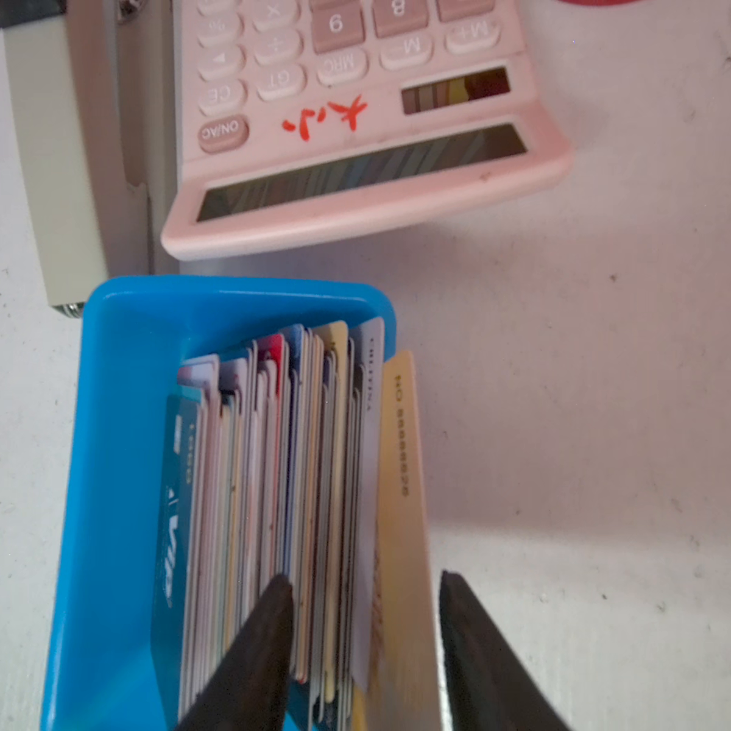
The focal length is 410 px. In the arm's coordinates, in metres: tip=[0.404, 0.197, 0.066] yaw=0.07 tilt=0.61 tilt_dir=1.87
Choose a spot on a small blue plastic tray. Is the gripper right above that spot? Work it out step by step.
Small blue plastic tray: pixel (154, 321)
Going straight down, the gripper lands at: (359, 585)
Gap right in the picture ≈ -0.065 m
Gap up in the picture ≈ 0.067 m
Picture right, in the arm's axes = (cos(yaw), sin(yaw)) = (cos(0.07), sin(0.07)) = (0.998, 0.070)
Picture up, in the arm's axes = (-sin(yaw), cos(yaw)) = (-0.070, 0.998)
Move = gap right × picture right + gap up × picture up = -0.065 × (0.998, 0.070) + 0.067 × (-0.070, 0.998) = (-0.070, 0.062) m
Target = tip + move = (0.404, 0.197) + (-0.070, 0.062) = (0.334, 0.259) m
Distance to move = √((-0.070)² + 0.062²) = 0.094 m
Lined up (within 0.02 m)? 0.094 ≥ 0.02, so no
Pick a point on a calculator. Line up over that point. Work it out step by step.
Calculator: pixel (365, 117)
Going straight down, the gripper lands at: (359, 585)
Gap right in the picture ≈ 0.001 m
Gap up in the picture ≈ 0.127 m
Picture right, in the arm's axes = (cos(yaw), sin(yaw)) = (cos(0.07), sin(0.07)) = (0.998, 0.070)
Picture up, in the arm's axes = (-sin(yaw), cos(yaw)) = (-0.070, 0.998)
Move = gap right × picture right + gap up × picture up = 0.001 × (0.998, 0.070) + 0.127 × (-0.070, 0.998) = (-0.008, 0.127) m
Target = tip + move = (0.404, 0.197) + (-0.008, 0.127) = (0.396, 0.324) m
Distance to move = √((-0.008)² + 0.127²) = 0.127 m
Lined up before moving (within 0.02 m)? 0.127 ≥ 0.02, so no
